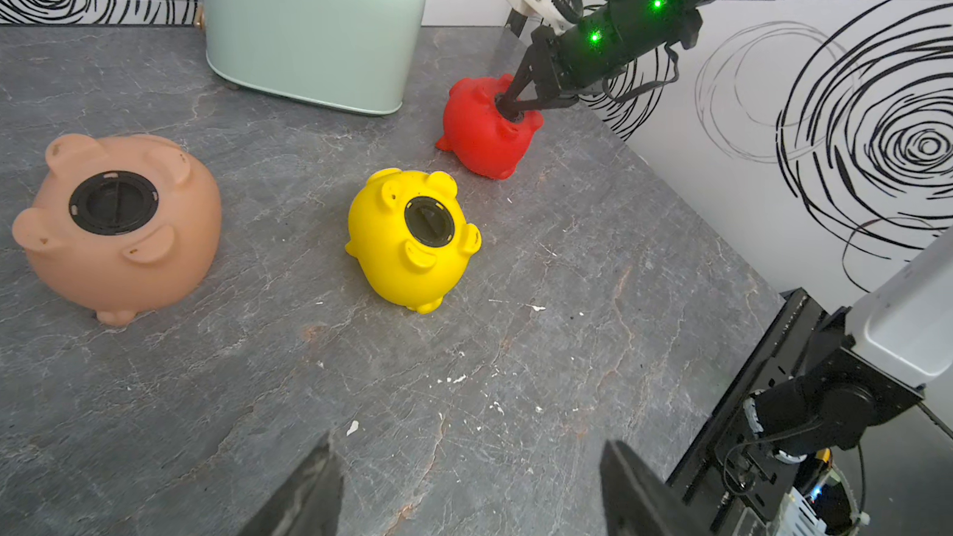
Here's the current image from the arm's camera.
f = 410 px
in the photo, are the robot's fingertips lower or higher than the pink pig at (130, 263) lower
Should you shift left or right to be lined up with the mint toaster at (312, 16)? left
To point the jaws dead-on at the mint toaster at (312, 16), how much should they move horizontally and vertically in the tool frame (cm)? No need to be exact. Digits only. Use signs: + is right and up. [-16, 8]
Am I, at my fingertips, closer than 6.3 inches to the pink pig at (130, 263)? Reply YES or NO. NO
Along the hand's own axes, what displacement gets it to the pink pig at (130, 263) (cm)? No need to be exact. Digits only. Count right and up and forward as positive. [-21, -4, 15]
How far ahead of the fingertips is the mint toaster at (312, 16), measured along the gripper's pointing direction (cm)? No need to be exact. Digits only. 41
